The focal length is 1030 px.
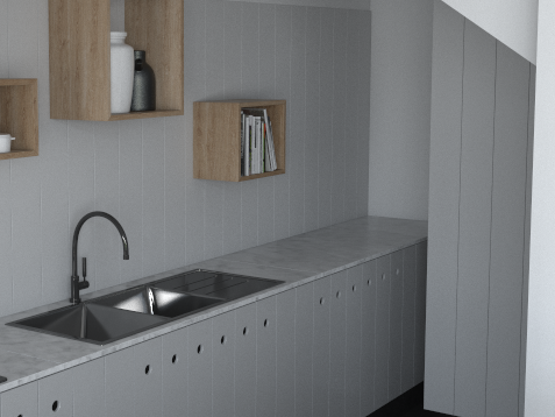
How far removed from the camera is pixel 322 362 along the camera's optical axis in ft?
15.1

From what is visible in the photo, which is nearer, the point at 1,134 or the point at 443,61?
the point at 1,134

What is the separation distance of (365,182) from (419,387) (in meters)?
1.24

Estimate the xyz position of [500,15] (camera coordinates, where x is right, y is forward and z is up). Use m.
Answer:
(0.77, 3.68, 0.67)

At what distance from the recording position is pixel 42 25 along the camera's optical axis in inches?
146

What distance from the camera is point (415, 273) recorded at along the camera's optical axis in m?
5.39

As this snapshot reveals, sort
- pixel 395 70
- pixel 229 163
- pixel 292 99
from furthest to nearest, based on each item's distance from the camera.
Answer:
pixel 395 70 → pixel 292 99 → pixel 229 163

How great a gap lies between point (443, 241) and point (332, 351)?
2.64 feet

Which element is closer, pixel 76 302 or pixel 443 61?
pixel 76 302

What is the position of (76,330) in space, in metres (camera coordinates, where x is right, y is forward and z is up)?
(-0.75, 3.82, -0.46)

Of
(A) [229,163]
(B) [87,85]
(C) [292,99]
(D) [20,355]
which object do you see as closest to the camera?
(D) [20,355]

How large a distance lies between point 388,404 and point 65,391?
2443 mm

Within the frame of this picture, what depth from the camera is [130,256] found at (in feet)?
14.0

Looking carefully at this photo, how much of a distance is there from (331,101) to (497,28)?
204 centimetres

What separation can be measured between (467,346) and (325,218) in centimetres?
111

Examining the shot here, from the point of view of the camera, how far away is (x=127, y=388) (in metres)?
3.41

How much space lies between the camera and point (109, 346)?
131 inches

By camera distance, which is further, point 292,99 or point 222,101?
point 292,99

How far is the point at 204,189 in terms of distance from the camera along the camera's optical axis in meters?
4.69

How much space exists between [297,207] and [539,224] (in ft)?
6.75

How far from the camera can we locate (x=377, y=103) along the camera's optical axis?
6055 millimetres

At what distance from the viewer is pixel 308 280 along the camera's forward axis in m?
4.43

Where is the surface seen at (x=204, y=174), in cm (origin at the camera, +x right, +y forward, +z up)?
(-33, 458, 15)
